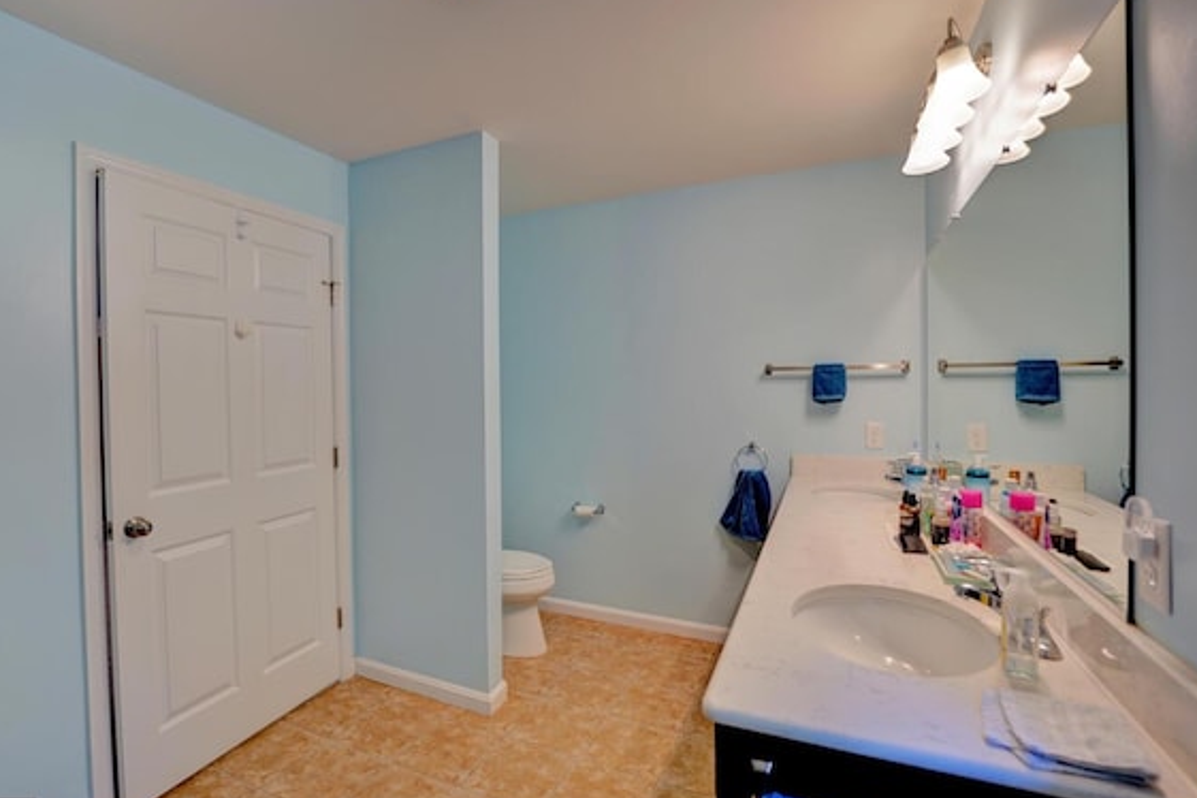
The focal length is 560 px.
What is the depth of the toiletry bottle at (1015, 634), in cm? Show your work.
Edges: (1016, 568), (1024, 686)
Real size: about 19.6 cm
Size in the image = sqrt((1024 - 1016)^2 + (686 - 568)^2) = 118 px
Distance = focal length * real size / size in the image = 560 * 19.6 / 118 = 93.0 cm
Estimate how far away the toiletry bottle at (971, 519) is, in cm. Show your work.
Edges: (972, 488), (968, 542)
Real size: about 14.8 cm
Size in the image = sqrt((972 - 968)^2 + (542 - 488)^2) = 54 px
Distance = focal length * real size / size in the image = 560 * 14.8 / 54 = 153.5 cm
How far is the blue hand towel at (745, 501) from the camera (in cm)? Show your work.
Edges: (745, 468), (745, 541)
Real size: about 34.1 cm
Size in the image = 541 - 468 = 73 px
Distance = focal length * real size / size in the image = 560 * 34.1 / 73 = 261.6 cm
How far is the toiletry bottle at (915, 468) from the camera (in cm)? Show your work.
Edges: (920, 449), (912, 494)
Real size: about 16.2 cm
Size in the image = sqrt((920 - 912)^2 + (494 - 449)^2) = 46 px
Distance = focal length * real size / size in the image = 560 * 16.2 / 46 = 197.2 cm
